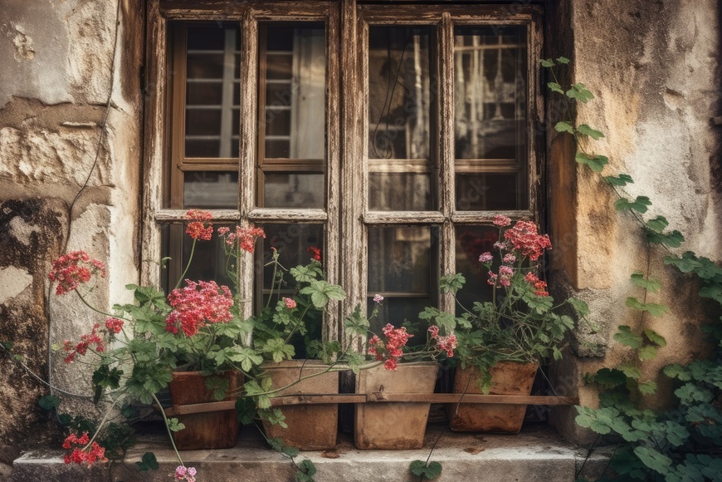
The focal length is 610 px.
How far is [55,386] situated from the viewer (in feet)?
6.48

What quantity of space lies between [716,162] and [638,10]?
23.4 inches

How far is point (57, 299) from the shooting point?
6.52ft

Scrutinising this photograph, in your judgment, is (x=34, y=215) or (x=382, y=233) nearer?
(x=34, y=215)

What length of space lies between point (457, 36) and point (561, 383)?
1398 mm

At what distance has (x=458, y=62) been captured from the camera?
247cm

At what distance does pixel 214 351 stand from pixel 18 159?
0.93 meters

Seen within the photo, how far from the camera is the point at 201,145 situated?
2.48 m

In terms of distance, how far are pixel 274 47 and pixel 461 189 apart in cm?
95

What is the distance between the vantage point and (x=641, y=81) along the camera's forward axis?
7.05 feet

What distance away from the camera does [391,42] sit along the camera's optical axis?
2.49m

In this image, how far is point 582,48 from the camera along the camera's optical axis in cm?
215

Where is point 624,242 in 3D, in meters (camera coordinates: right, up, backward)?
(0.90, 0.00, -2.11)

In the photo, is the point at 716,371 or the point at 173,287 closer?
the point at 716,371

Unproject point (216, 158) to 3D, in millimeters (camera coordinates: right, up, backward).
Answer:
(-586, 334, -2444)

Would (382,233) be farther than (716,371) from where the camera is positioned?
Yes

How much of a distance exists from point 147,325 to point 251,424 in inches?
23.3

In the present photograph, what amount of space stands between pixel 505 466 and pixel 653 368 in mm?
612

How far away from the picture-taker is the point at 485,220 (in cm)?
230

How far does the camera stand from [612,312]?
208 centimetres

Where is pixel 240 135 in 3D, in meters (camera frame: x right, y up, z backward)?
(-0.46, 0.40, -2.29)
